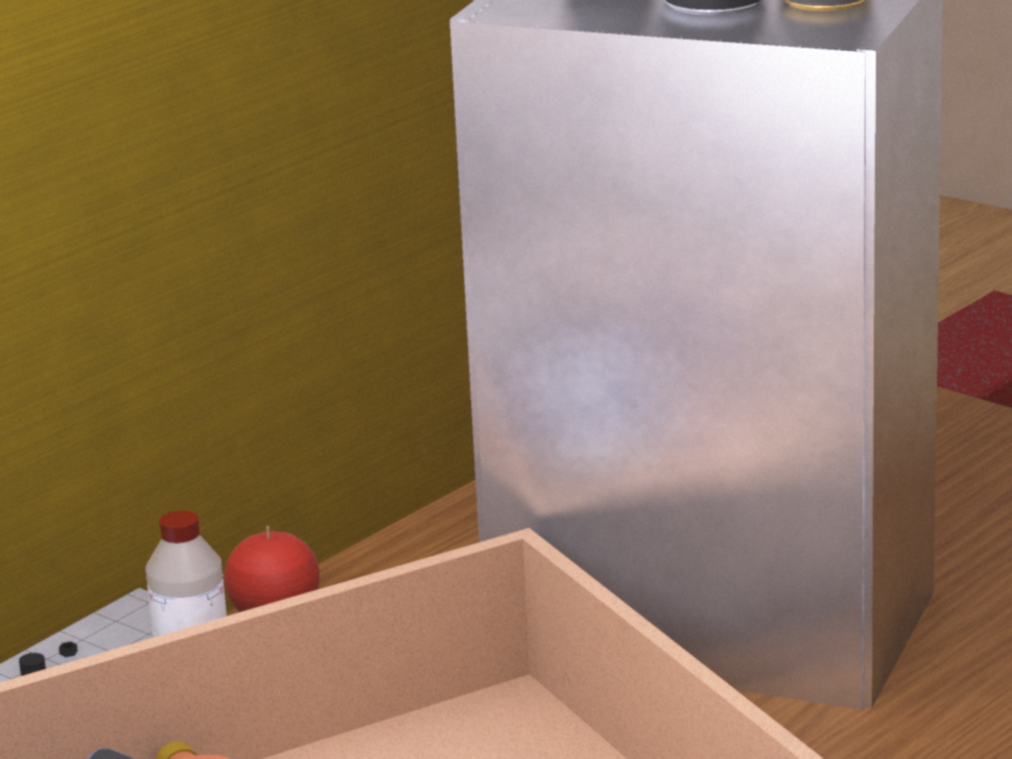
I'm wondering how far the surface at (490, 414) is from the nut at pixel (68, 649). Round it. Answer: 0.4 m
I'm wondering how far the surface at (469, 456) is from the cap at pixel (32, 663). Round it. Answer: 0.9 m
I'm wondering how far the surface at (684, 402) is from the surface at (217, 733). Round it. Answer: 0.4 m
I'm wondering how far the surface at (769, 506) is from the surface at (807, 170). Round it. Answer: 0.3 m
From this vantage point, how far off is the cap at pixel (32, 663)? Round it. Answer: 2.3 m
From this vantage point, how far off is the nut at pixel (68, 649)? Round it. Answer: 2.3 m
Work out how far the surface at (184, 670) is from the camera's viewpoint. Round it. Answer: 2.1 m
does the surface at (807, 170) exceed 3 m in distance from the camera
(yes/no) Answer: no
